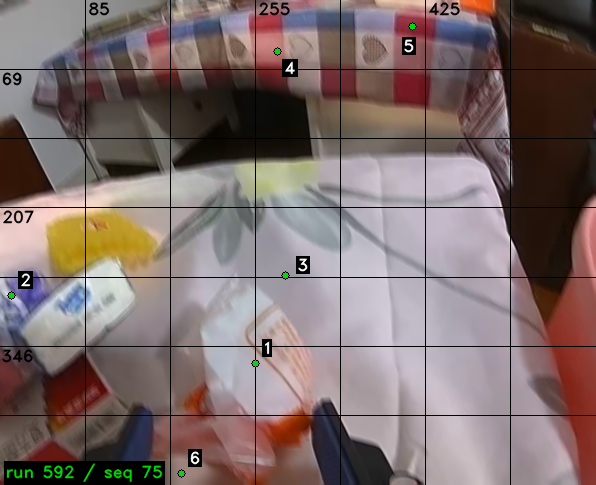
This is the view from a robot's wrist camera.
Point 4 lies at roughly 748 mm from the camera.
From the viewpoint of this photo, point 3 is 192 mm away.
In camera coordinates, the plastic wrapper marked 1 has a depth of 122 mm.
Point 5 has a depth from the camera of 609 mm.
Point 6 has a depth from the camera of 124 mm.
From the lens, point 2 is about 136 mm away.
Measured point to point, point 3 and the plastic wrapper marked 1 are 74 mm apart.
